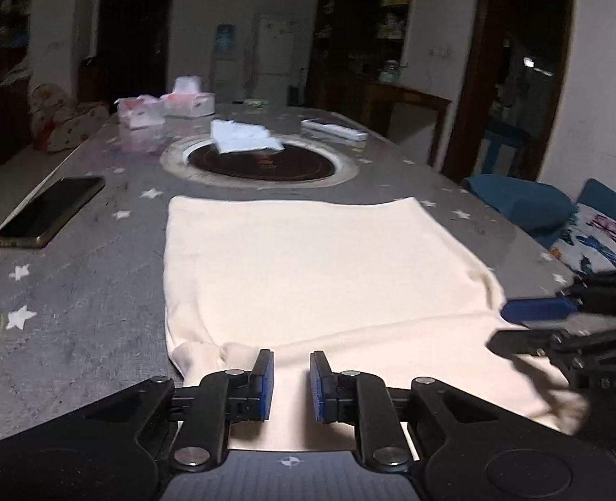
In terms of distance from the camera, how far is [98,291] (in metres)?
0.216

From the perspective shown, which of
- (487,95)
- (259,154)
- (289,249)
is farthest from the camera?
(487,95)

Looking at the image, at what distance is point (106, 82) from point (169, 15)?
1265mm

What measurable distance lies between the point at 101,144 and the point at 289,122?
45.4 cm

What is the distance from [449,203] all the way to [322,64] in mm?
4581

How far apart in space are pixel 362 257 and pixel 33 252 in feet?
1.003

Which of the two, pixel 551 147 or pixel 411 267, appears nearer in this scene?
pixel 411 267

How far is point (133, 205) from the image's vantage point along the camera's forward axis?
1.115 ft

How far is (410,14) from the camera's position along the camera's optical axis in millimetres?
2517

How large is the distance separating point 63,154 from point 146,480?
3429 mm

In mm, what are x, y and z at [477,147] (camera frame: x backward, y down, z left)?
(-2478, -868, -1395)

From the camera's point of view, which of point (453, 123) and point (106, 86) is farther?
point (106, 86)

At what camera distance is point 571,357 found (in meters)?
0.141

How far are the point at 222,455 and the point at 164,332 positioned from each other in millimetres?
157

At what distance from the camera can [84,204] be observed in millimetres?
327

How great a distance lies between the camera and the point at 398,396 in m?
0.093

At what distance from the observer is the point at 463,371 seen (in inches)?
7.08

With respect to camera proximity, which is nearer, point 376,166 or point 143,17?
point 376,166

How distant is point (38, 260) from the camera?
0.234 m

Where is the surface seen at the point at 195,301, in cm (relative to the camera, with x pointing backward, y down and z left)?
(-21.2, 3.3, 7.3)

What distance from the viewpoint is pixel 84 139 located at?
2672mm

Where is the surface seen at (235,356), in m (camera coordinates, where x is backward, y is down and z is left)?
(-0.163, 0.053, 0.036)

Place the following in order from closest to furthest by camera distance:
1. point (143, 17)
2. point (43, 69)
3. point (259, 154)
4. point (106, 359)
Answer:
point (106, 359), point (259, 154), point (43, 69), point (143, 17)
